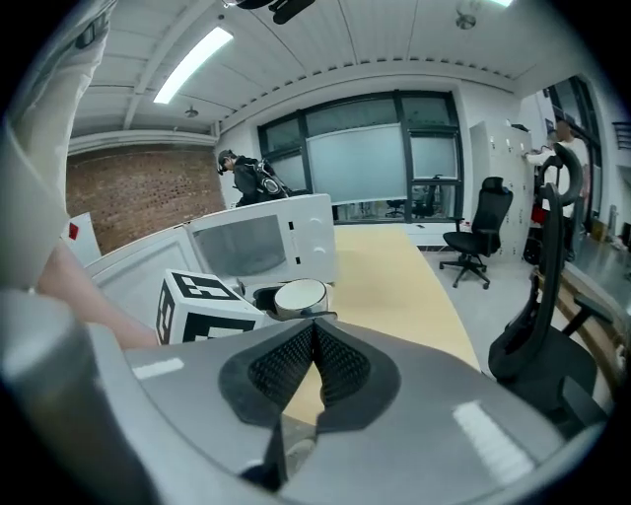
Question: Is the cup at (x=301, y=294) out past 30cm from the camera? Yes or no?
Answer: no

Question: how far away is the surface at (x=299, y=141) from the camera in this shot
Roughly is fine.
Answer: 244cm

Question: i need the depth for the surface at (x=244, y=138)
Roughly is fine.
Answer: 238cm

Question: Who's farther from the camera here, the surface at (x=345, y=114) or the surface at (x=230, y=317)?
Answer: the surface at (x=345, y=114)

Question: Is the surface at (x=385, y=193) more than 160cm from where the picture was taken? Yes or no?
Answer: yes

Question: What depth does the camera see the surface at (x=387, y=296) at? Roughly is fine.
Answer: 34cm

